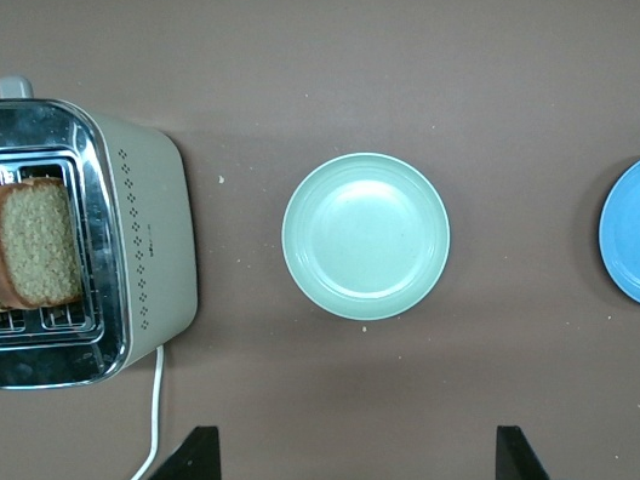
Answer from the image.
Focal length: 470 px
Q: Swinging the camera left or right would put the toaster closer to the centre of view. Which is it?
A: left
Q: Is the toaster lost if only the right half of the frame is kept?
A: yes
